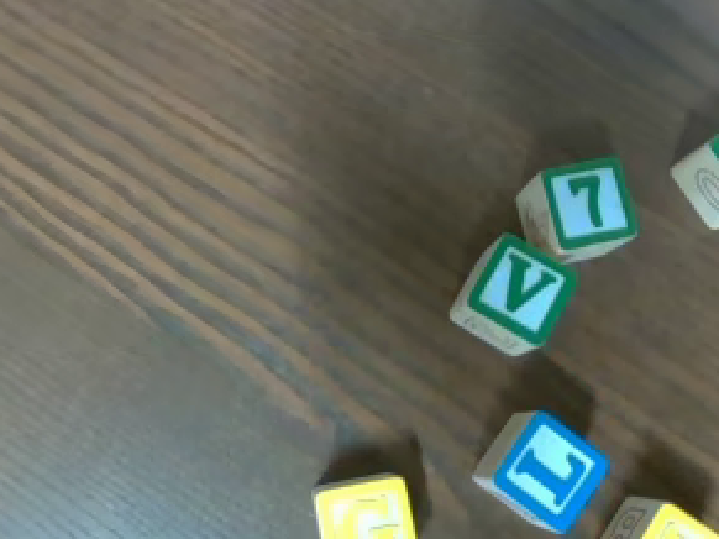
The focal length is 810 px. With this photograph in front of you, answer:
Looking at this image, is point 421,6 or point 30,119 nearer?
point 30,119

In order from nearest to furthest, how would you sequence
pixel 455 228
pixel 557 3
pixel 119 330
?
1. pixel 119 330
2. pixel 455 228
3. pixel 557 3

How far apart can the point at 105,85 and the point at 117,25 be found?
2.5cm

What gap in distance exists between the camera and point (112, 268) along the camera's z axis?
11.71 inches

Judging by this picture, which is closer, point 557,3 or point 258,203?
point 258,203

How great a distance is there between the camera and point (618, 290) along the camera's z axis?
1.030ft

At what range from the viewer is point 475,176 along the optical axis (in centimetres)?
31.8

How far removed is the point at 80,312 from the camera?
293 mm

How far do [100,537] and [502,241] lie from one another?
177 mm

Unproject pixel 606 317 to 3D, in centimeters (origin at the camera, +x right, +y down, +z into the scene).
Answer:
(9.4, 1.9, 31.1)

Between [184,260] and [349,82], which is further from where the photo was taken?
[349,82]

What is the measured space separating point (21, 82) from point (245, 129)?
0.090 m

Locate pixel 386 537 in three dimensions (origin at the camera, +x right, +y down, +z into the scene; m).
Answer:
(0.009, 0.087, 0.257)

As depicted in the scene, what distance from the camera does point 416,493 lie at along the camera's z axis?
0.291 metres

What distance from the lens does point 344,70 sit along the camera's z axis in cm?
32.3

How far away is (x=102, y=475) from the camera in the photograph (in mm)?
281

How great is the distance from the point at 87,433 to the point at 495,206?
176 millimetres

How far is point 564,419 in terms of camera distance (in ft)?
0.989

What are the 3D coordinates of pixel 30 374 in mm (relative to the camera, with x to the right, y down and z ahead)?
(-121, 39, 287)

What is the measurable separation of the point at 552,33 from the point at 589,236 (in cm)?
9.7

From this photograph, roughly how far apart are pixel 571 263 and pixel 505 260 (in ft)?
0.151

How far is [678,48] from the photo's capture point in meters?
0.338

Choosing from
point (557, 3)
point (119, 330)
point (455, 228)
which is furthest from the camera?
point (557, 3)
